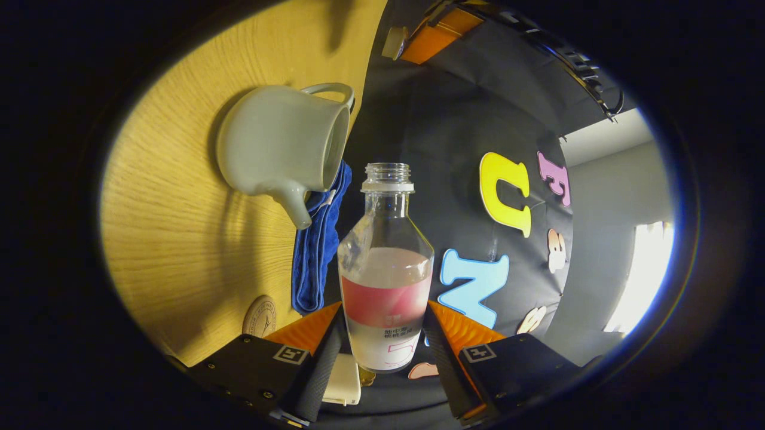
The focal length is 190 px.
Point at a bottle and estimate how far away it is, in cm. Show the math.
Pixel: (383, 249)
Edges: (339, 272), (433, 262)
Size in pixels = sqrt((433 - 339)**2 + (272 - 262)**2) = 95 px
Actual size ~ 5.2 cm
Distance from the camera = focal length * actual size / size in pixels = 190 * 5.2 / 95 = 10.4 cm
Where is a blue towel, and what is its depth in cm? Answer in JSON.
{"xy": [317, 240], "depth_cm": 17.3}
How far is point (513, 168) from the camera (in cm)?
57.8
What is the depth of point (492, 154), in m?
0.554
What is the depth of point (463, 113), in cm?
48.9
